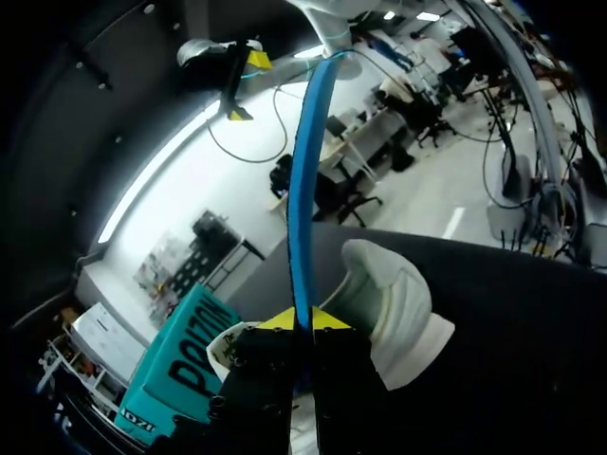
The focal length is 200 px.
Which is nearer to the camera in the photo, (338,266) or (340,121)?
(338,266)

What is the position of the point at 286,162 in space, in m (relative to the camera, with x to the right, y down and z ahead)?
(-0.173, -0.694, 1.899)

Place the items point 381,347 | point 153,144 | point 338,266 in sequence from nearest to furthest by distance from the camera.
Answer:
point 381,347
point 338,266
point 153,144

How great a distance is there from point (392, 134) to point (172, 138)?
3.916 metres

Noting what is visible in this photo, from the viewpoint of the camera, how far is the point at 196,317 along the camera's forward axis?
36.5 centimetres

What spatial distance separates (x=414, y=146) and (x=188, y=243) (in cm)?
381.0

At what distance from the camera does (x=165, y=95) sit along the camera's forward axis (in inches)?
75.13

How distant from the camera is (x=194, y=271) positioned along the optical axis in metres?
2.415

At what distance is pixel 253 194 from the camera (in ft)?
9.498

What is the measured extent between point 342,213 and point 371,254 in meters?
2.319

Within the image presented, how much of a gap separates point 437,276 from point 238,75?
0.417 metres

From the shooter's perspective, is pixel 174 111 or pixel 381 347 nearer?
pixel 381 347

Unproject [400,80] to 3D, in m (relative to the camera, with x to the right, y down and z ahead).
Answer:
(1.434, -2.272, 2.077)

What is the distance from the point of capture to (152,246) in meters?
2.535

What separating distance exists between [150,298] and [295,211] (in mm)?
3795

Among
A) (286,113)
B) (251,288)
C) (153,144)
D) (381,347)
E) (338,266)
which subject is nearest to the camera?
(381,347)

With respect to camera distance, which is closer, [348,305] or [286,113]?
[348,305]

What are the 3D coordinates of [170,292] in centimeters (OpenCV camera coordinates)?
(-213.1, 95.1, 256.5)

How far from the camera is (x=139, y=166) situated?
2.012 m

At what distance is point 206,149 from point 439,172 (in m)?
3.149

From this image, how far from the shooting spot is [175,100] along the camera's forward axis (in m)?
2.065

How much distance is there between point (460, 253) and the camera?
0.182m

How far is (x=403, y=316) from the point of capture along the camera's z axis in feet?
0.389
